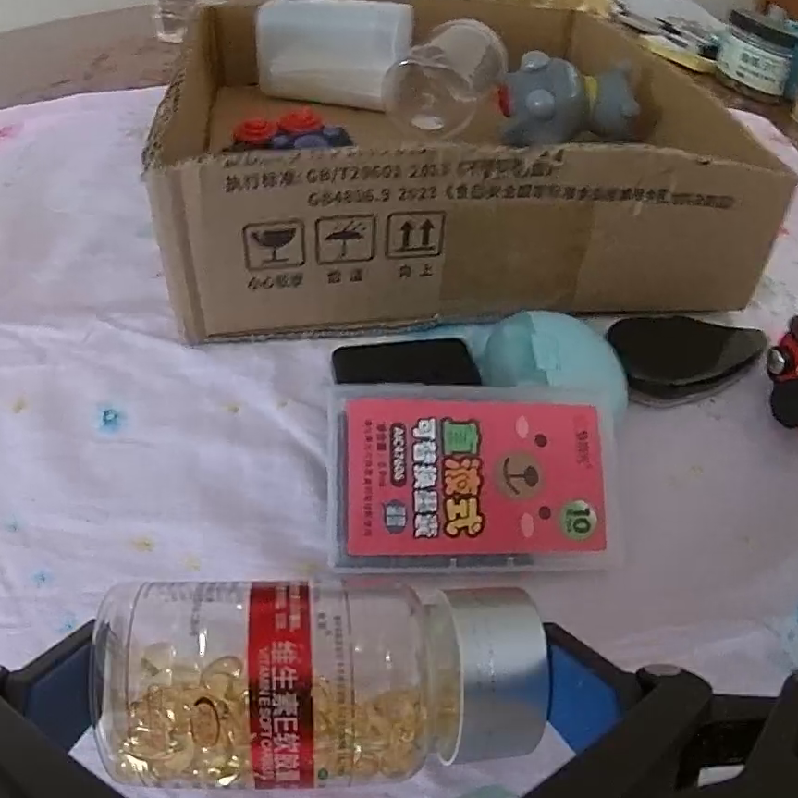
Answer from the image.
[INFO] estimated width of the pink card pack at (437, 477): 5.3 cm
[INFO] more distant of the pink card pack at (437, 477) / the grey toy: the grey toy
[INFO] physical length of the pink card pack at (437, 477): 8.3 cm
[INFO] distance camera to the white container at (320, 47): 33.1 cm
